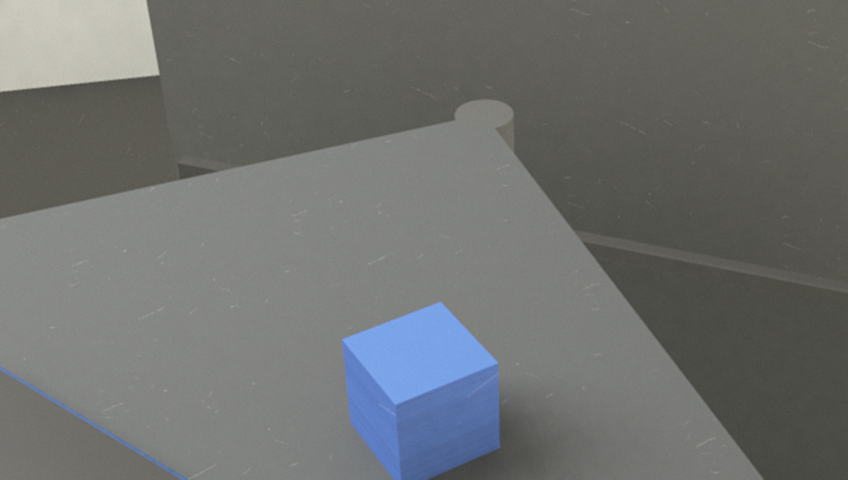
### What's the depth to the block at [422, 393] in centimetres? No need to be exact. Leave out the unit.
33

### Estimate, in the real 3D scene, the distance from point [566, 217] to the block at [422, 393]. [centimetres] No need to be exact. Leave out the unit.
60

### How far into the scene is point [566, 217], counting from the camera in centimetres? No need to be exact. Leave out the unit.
92

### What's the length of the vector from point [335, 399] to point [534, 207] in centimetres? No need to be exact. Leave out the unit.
10

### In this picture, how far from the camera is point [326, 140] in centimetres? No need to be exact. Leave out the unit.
96

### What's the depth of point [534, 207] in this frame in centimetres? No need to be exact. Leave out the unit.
44

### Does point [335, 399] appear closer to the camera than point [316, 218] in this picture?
Yes

